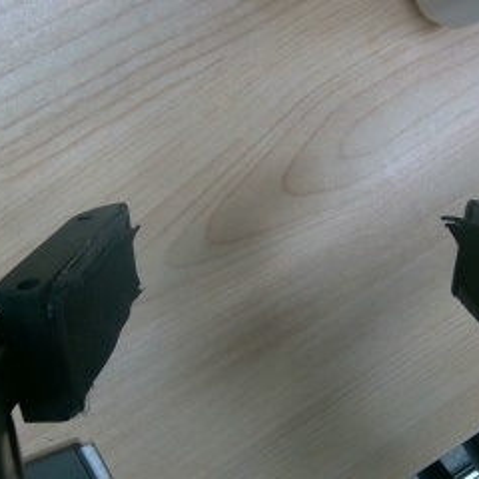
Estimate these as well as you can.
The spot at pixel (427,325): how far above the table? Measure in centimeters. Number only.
0.0
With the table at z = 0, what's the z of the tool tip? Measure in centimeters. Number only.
4.1
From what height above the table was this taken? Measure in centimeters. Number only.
14.4
